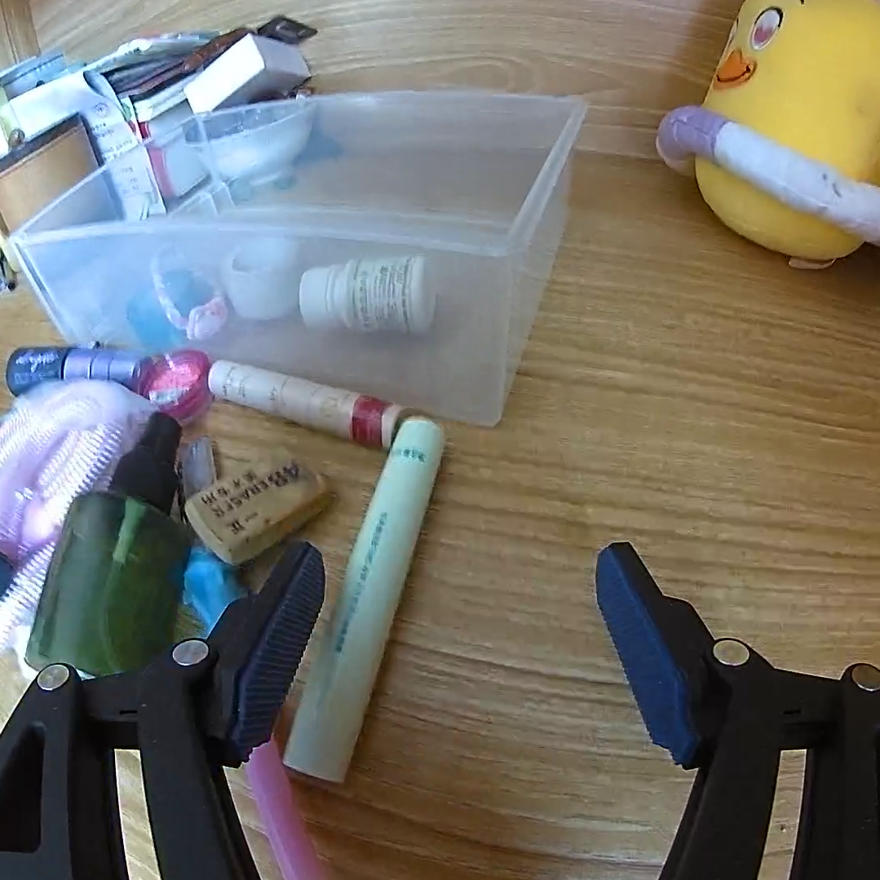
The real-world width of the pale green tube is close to 0.6 inches.
